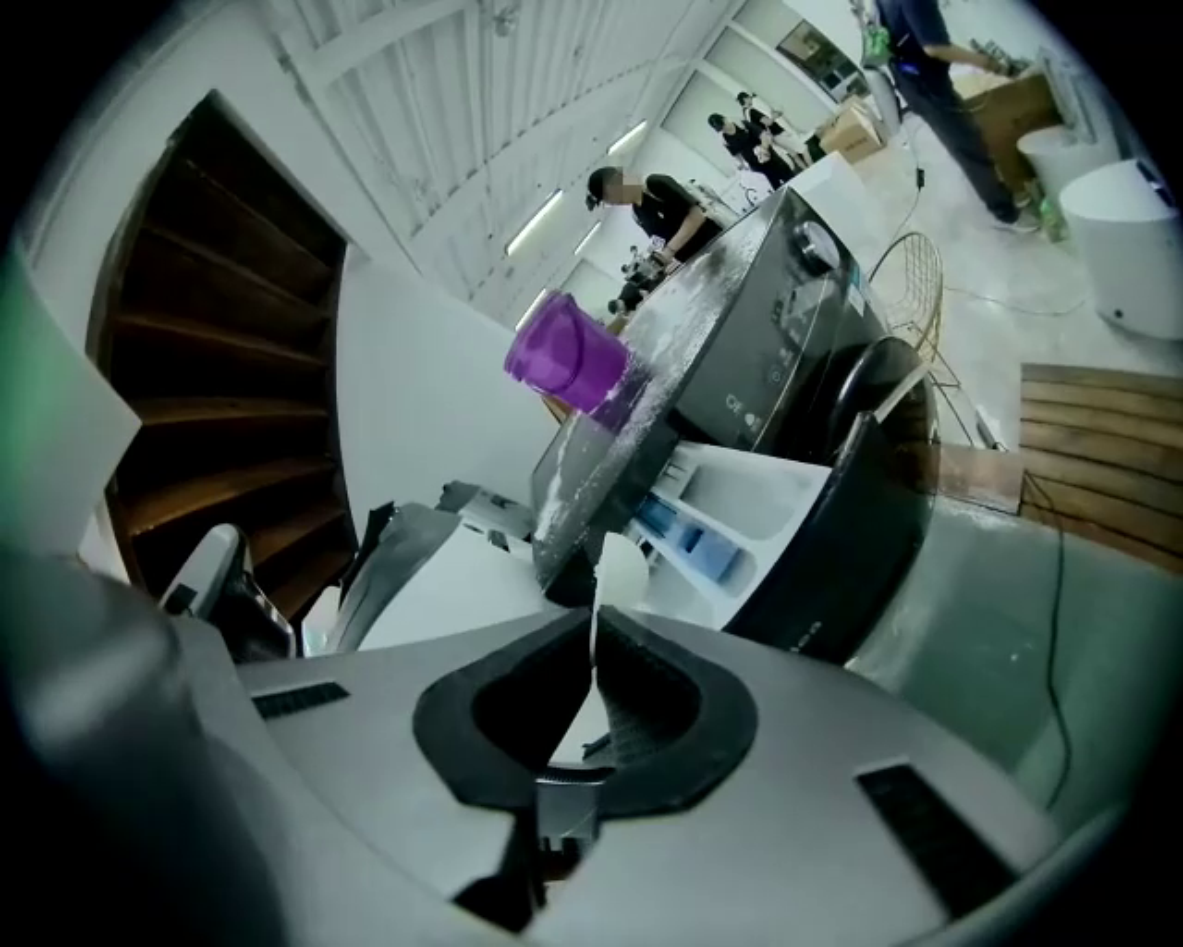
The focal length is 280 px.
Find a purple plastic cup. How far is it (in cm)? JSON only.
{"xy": [566, 352], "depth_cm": 40.1}
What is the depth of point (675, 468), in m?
0.282
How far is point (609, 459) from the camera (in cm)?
28.0
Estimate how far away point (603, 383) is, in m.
0.434
